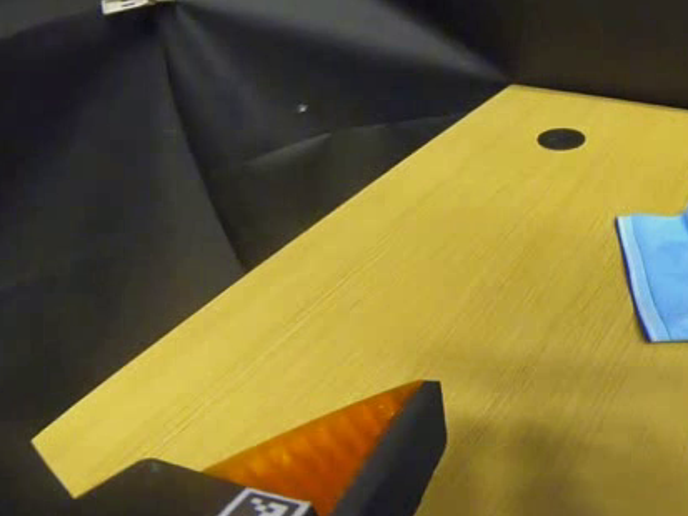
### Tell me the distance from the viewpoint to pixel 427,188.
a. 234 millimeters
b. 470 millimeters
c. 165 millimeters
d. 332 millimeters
b

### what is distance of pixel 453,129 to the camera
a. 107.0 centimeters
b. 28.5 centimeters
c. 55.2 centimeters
c

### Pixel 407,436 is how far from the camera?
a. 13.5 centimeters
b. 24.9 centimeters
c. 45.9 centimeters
a

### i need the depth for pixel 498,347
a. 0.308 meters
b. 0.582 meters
a

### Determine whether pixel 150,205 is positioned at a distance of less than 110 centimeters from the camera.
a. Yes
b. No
a

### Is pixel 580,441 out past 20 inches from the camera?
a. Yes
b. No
b

